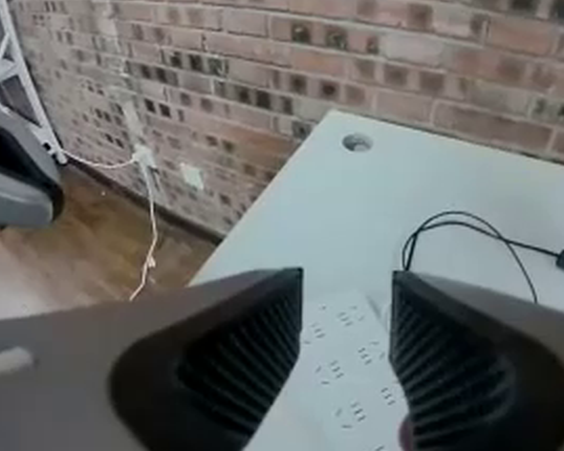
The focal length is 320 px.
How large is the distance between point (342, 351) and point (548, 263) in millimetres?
306

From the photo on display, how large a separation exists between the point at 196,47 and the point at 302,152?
41.8 cm

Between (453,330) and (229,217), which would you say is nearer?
(453,330)

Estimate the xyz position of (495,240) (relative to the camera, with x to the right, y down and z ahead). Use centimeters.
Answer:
(29.4, 3.8, 39.5)

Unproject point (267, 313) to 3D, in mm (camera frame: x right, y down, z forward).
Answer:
(-5, 26, 100)

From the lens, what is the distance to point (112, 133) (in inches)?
48.44

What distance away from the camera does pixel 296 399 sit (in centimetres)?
29.2

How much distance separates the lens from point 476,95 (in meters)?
0.46

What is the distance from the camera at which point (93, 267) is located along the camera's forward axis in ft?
4.39

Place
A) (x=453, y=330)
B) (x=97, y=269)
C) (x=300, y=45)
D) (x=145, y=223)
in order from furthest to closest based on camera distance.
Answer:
(x=145, y=223) → (x=97, y=269) → (x=300, y=45) → (x=453, y=330)

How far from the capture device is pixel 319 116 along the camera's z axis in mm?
668

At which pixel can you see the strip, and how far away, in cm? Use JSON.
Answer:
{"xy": [357, 399], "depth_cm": 28.1}

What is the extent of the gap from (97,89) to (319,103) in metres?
0.92

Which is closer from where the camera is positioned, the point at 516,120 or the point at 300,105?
the point at 516,120

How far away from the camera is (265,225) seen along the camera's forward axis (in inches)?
18.03

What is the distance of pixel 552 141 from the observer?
44.6 cm

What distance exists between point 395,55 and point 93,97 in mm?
1167

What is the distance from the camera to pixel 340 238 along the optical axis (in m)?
0.43
